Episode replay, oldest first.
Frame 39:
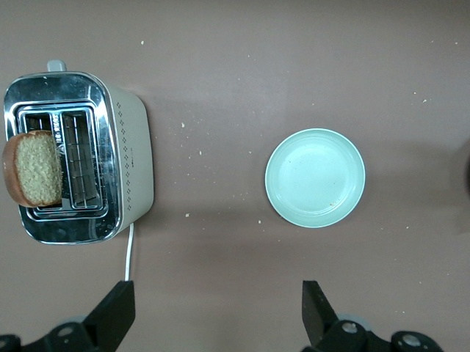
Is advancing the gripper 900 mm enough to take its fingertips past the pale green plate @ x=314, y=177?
Yes
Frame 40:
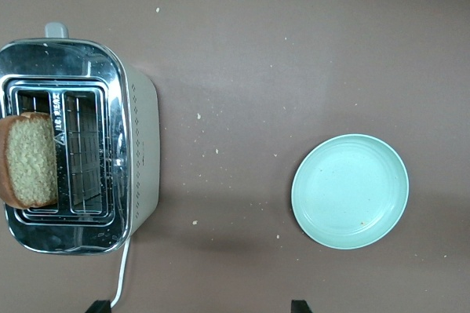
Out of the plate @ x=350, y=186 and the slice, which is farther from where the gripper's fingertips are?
plate
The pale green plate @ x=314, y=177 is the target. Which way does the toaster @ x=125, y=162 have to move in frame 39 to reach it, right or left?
right
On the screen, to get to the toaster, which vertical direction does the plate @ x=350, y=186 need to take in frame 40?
up
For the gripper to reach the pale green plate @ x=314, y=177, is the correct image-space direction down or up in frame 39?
up
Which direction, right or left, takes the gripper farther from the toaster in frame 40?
right
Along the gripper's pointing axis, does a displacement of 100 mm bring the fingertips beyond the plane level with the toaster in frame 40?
No
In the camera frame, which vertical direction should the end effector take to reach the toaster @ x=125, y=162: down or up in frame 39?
up
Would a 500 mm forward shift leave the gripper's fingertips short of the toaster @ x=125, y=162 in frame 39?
No
